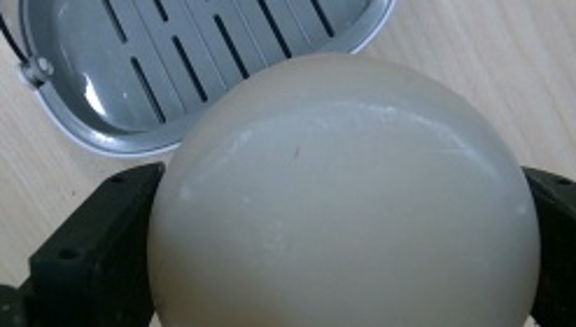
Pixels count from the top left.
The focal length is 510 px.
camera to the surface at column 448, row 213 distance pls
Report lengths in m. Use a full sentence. The surface at column 448, row 213 sits 0.075 metres from the camera.
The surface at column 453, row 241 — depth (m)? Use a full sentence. From where the picture was taken, the surface at column 453, row 241 is about 0.076 metres away.
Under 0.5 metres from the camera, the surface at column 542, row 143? yes
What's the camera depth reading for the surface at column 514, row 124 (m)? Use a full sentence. The surface at column 514, row 124 appears at a camera distance of 0.230 metres.
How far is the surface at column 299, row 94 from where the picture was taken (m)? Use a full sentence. The depth at the surface at column 299, row 94 is 0.074 metres.
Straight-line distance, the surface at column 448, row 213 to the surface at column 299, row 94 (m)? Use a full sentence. The surface at column 448, row 213 and the surface at column 299, row 94 are 0.028 metres apart.
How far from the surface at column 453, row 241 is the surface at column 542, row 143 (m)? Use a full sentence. The straight-line distance between the surface at column 542, row 143 and the surface at column 453, row 241 is 0.183 metres.
